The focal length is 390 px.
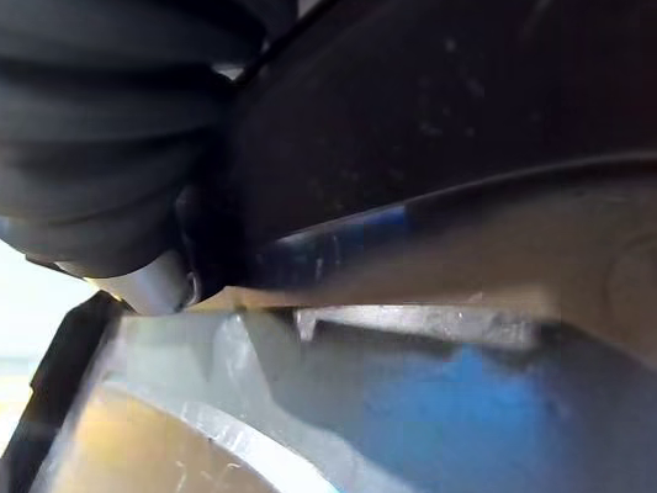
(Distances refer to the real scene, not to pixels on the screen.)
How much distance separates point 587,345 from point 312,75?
0.184ft

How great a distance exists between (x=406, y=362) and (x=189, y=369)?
3.12 inches

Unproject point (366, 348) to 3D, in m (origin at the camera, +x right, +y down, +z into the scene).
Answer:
(0.008, 0.021, 0.079)

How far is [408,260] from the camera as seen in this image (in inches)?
2.99

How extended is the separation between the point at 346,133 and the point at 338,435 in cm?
5.9

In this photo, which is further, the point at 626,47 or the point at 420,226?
the point at 420,226

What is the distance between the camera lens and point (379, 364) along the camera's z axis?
7.6 centimetres

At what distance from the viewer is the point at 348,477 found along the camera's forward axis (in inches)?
3.06

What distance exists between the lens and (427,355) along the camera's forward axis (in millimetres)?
69

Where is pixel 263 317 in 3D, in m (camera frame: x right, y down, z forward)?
(-0.017, 0.018, 0.099)

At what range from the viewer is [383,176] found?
0.074 meters

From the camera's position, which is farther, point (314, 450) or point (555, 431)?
point (314, 450)

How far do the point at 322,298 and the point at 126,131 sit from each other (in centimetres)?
5.1

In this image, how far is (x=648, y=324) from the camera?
0.050 meters

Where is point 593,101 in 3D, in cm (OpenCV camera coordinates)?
(3.7, -2.0, 5.7)

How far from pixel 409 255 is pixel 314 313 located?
1.06 inches

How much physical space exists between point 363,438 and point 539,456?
31mm

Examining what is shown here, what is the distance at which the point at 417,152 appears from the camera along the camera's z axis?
6.9 cm

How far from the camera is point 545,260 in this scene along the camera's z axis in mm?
61

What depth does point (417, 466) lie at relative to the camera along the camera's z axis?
0.066 metres

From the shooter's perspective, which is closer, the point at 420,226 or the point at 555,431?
the point at 555,431
